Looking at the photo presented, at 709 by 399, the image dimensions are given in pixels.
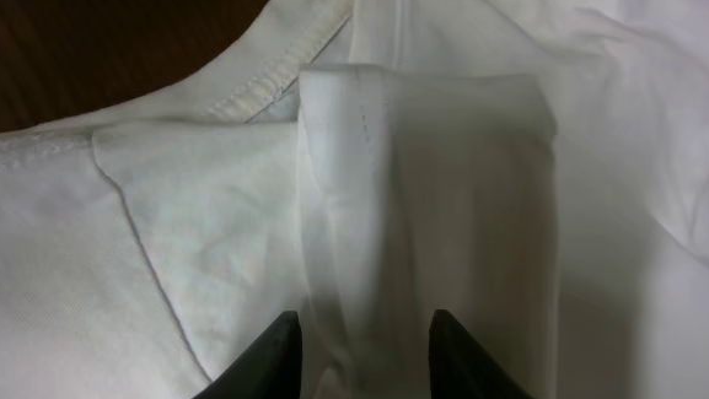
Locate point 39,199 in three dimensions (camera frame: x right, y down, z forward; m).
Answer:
(-0.071, 0.000, 0.092)

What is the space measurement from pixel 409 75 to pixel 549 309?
8.9 cm

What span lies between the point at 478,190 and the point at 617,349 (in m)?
0.09

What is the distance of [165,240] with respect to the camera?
0.10m

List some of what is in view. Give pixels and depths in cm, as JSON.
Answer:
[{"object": "shirt", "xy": [664, 124], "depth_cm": 15.4}]

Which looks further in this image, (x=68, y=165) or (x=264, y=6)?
(x=264, y=6)

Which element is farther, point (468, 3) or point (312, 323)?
point (468, 3)

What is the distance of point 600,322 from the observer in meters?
0.14

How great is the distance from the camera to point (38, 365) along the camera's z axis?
92 millimetres

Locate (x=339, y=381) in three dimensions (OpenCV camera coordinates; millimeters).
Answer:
(-4, 47, 102)

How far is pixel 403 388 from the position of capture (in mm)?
102

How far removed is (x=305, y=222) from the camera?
4.19 inches

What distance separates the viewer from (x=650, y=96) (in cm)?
15.3

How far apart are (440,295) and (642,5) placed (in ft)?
0.51

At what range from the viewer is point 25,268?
0.299 feet

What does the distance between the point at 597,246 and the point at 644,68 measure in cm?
7.4

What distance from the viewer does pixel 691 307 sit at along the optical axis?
154 millimetres

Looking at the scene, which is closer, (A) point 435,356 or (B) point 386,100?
(A) point 435,356
